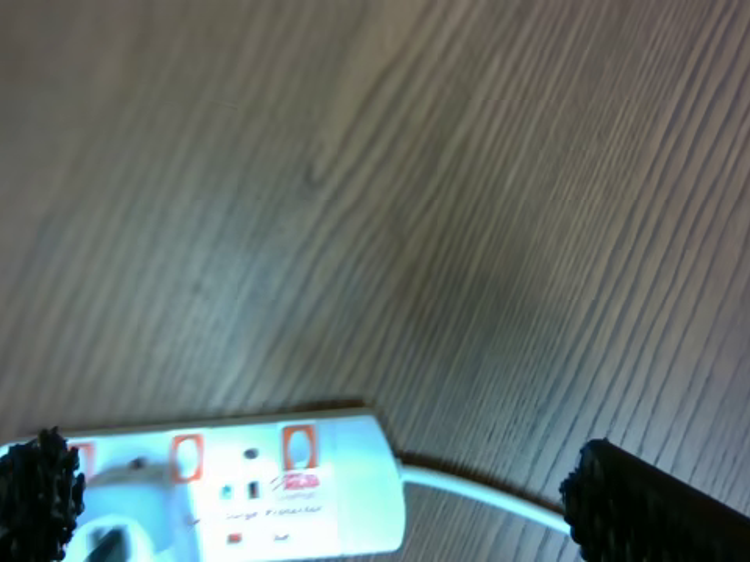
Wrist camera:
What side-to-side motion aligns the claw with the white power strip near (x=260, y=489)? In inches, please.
Maybe 1.4 inches to the left.

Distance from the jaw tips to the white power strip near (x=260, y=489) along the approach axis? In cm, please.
Approximately 10.4 centimeters.

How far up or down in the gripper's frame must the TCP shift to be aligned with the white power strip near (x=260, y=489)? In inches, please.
It's 4.7 inches down in the gripper's frame.

